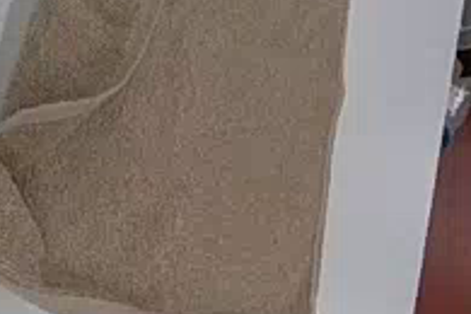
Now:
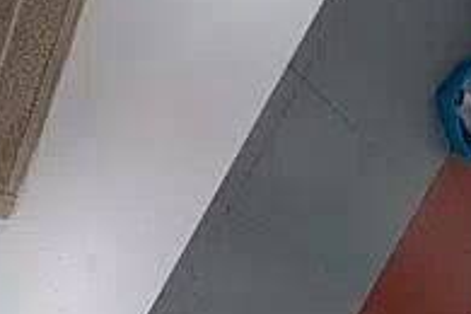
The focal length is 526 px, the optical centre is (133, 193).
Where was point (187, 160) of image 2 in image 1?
[410, 232]
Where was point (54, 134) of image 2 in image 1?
[354, 242]
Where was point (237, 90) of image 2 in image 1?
[424, 177]
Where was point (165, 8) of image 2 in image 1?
[386, 143]
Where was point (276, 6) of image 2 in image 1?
[431, 117]
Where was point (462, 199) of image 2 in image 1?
[444, 180]
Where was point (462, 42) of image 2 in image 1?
hidden
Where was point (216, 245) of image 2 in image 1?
hidden
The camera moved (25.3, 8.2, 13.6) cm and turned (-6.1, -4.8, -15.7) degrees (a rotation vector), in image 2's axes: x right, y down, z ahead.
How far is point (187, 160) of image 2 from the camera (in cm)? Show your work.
Match in image 1: (410, 232)
Lens distortion: small
With the camera's turn undone = (410, 232) rotated by (6.1, 4.8, 15.7) degrees = (451, 260)
Disparity in x = 451 - 187 = 264 px
Pixels from centre = 451 - 133 = 318 px
Depth = (focal length * move right - pixels from centre * move ahead) / disparity = (526 * 25.3 - 318 * 13.6) / 264 = (13307.8 - 4324.8) / 264 = 8983 / 264 = 34.0 cm
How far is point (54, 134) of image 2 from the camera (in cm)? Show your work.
Match in image 1: (354, 242)
Lens distortion: small
With the camera's turn undone = (354, 242) rotated by (6.1, 4.8, 15.7) degrees = (390, 253)
Disparity in x = 390 - 54 = 336 px
Pixels from centre = 390 - 133 = 257 px
Depth = (focal length * move right - pixels from centre * move ahead) / disparity = (526 * 25.3 - 257 * 13.6) / 336 = (13307.8 - 3495.2) / 336 = 9812.6 / 336 = 29.2 cm
